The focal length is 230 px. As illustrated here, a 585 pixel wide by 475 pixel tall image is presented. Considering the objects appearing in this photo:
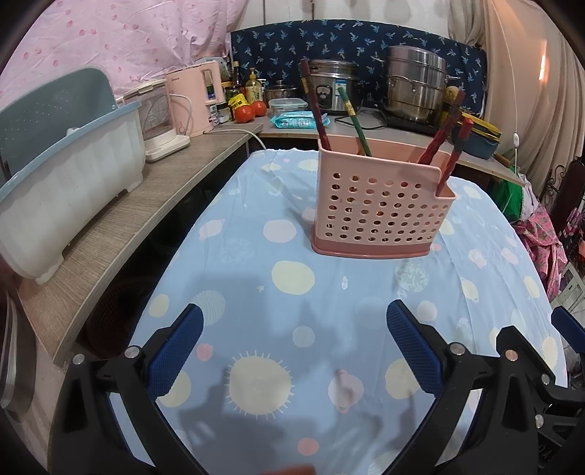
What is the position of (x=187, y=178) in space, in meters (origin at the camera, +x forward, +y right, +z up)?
(0.398, -0.209, 0.116)

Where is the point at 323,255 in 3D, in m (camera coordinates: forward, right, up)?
(0.304, 0.042, -0.024)

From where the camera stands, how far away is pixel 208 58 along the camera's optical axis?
82.4cm

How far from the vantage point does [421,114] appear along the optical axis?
27.69 inches

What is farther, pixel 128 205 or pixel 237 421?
pixel 128 205

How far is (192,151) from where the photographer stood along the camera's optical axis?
52.1 centimetres

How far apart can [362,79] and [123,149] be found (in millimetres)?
1165

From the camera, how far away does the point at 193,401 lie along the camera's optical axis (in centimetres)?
16.1

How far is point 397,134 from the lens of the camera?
2.307ft

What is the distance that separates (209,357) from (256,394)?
0.207ft

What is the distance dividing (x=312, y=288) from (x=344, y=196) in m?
0.115

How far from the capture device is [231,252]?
30.5cm

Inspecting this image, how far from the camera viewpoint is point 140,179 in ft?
1.318

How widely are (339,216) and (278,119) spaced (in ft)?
1.930

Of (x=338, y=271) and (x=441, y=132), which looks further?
(x=338, y=271)

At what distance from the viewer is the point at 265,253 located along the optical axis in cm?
30.5

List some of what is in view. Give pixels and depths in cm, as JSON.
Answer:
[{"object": "wooden counter", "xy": [120, 234], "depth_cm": 27.6}, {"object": "pink perforated utensil holder", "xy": [380, 205], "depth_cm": 24.4}, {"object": "blue patterned tablecloth", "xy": [292, 278], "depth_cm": 27.5}, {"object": "pink kettle", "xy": [193, 99], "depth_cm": 55.4}]

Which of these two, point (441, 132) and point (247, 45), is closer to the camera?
point (441, 132)
